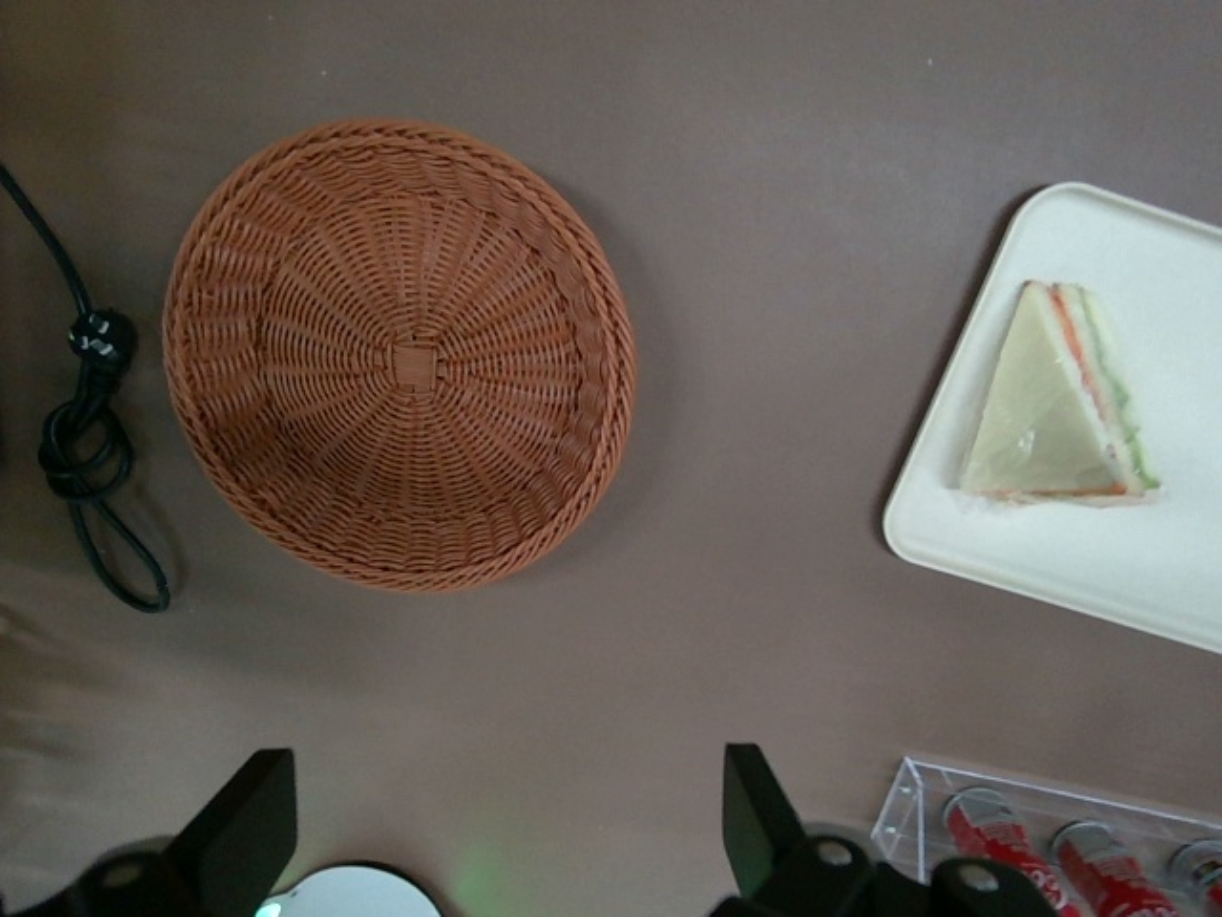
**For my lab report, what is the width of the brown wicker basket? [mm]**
Approximately 290 mm

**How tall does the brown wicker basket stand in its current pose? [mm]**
Approximately 56 mm

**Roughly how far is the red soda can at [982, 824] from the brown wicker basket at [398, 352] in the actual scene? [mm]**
Approximately 569 mm

